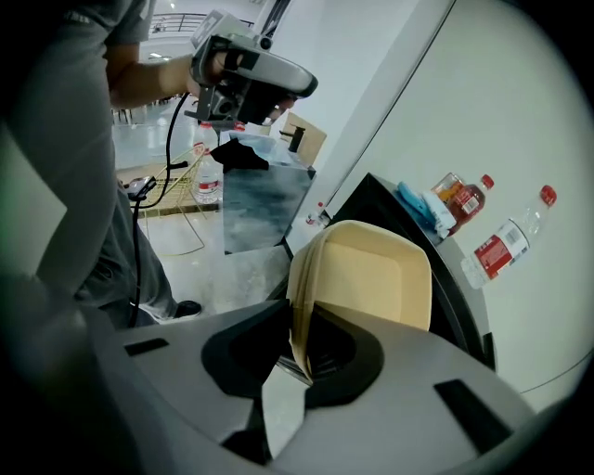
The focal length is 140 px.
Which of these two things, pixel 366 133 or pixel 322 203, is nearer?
pixel 366 133

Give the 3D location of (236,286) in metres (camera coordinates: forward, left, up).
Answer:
(1.008, 0.476, -0.403)

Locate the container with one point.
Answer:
(372,275)

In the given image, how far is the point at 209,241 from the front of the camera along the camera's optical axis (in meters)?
1.13

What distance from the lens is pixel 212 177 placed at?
3.514 feet

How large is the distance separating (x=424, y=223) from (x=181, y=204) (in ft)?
5.44

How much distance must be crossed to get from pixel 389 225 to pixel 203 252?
1.28 metres

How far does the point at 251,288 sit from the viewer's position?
1040mm

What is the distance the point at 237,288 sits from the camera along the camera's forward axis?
3.283 feet

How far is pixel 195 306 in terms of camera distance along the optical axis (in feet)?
2.49

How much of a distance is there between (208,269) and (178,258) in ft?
0.91

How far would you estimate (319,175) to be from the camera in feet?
2.78

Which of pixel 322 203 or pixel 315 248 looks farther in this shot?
pixel 322 203

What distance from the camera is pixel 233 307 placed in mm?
906

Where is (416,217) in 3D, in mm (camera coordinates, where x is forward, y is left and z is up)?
(174, -180, 26)

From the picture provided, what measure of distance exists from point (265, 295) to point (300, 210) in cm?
72.6

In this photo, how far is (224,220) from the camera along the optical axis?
0.81m

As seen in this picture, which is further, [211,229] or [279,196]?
[211,229]
